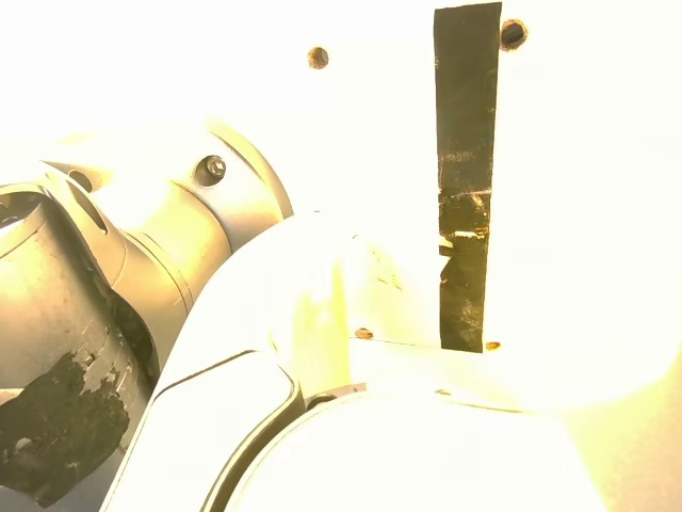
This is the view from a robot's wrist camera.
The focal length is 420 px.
Point x=99, y=255 sits 0.125 meters from the camera.
From point x=613, y=394 to point x=629, y=86 it is 0.143 meters.
Seen from the camera, point x=338, y=150 lies at a depth of 0.167 meters.
